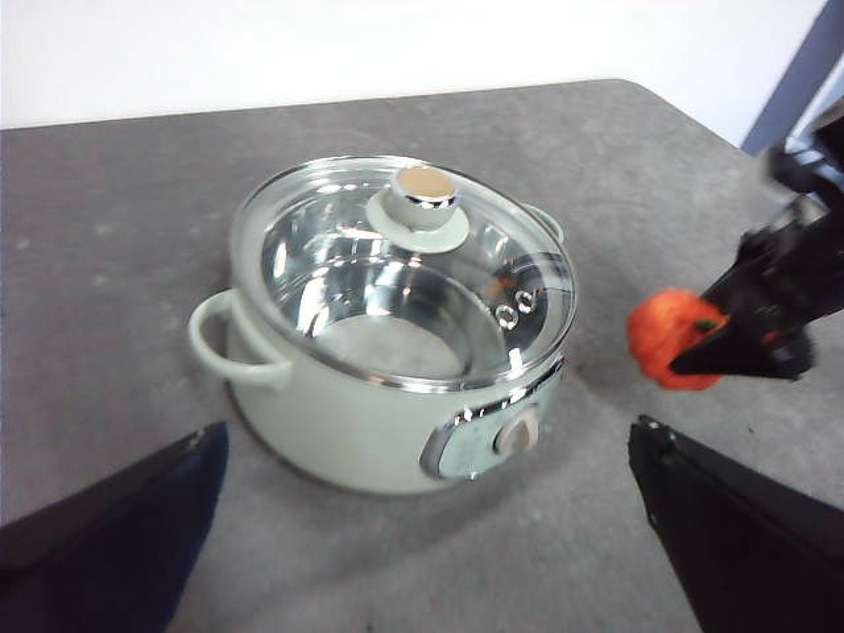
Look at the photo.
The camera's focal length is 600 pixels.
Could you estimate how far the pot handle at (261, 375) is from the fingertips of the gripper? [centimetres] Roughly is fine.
My estimate: 23 centimetres.

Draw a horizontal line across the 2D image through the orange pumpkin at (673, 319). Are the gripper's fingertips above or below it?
In the 2D image, the gripper's fingertips are below the orange pumpkin at (673, 319).

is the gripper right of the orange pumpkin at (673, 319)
no

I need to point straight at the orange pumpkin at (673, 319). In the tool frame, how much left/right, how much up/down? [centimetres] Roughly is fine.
It's 18 centimetres to the right and 9 centimetres down.

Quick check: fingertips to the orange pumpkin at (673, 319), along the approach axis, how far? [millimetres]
Around 304 millimetres to go.

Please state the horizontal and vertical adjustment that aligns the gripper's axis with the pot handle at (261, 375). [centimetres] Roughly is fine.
In the tool frame, pointing the fingers straight at the pot handle at (261, 375) calls for a shift of 10 centimetres to the left and 8 centimetres down.

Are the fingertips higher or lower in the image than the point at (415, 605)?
The fingertips are higher in the image.

